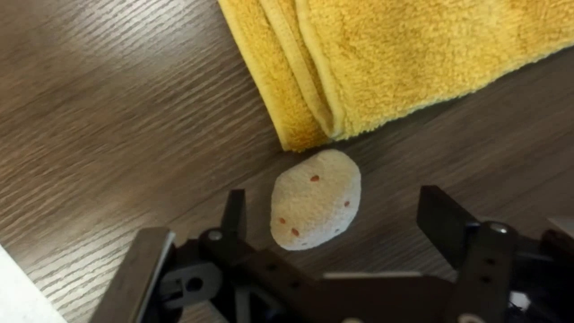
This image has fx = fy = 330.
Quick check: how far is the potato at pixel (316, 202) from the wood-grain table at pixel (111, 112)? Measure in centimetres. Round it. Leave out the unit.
12
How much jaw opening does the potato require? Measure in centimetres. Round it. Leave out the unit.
5
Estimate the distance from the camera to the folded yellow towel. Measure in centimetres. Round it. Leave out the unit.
16
